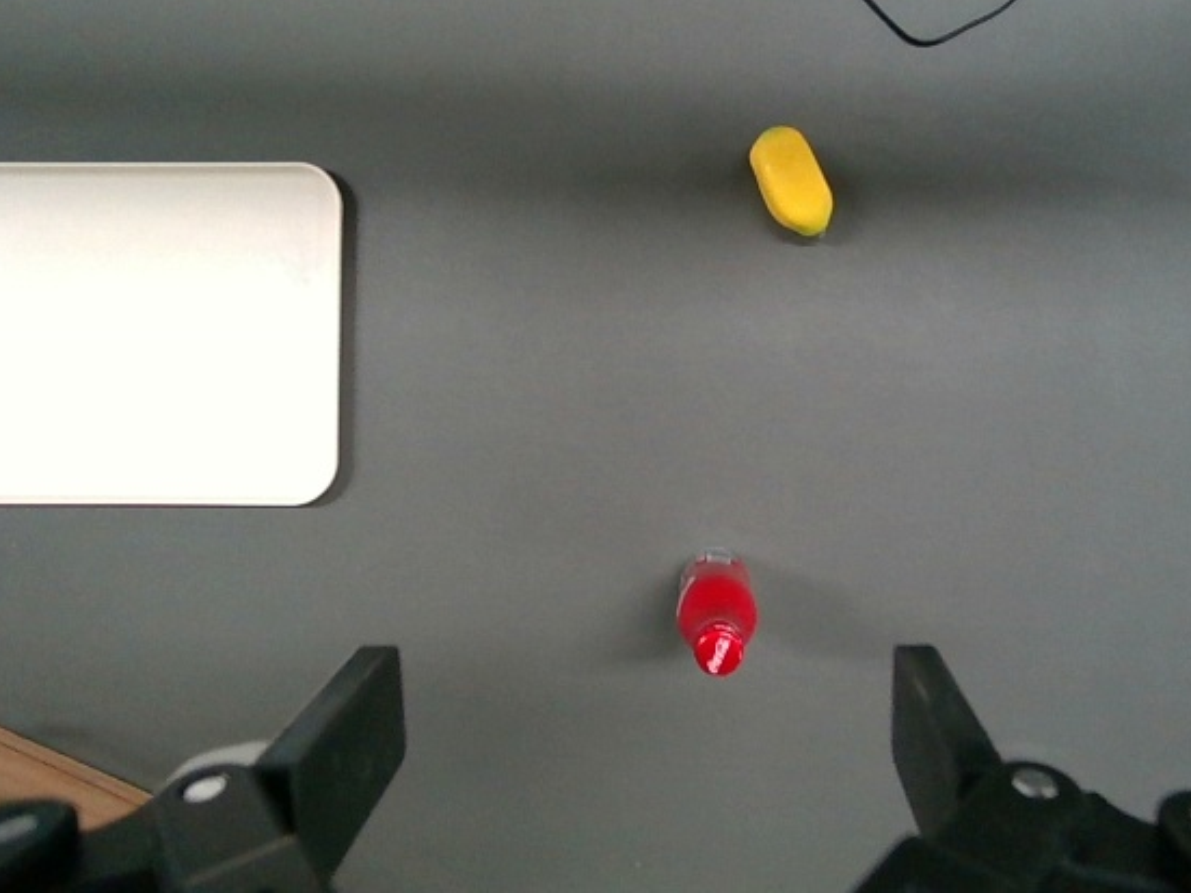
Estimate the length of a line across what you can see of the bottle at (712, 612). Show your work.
Real span ~ 5.0 cm
Edge pixels: (677, 612), (757, 612)
Span in the image = 757 - 677 = 80 px
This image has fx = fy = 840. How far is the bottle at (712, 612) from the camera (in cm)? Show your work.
Distance from the camera = focal length * real span / span in the image = 840 * 5.0 / 80 = 52.5 cm
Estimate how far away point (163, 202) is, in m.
0.654
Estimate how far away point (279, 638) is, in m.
0.644
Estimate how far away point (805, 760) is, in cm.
64.2
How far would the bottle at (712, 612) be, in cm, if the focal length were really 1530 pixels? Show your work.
Distance from the camera = focal length * real span / span in the image = 1530 * 5.0 / 80 = 95.6 cm
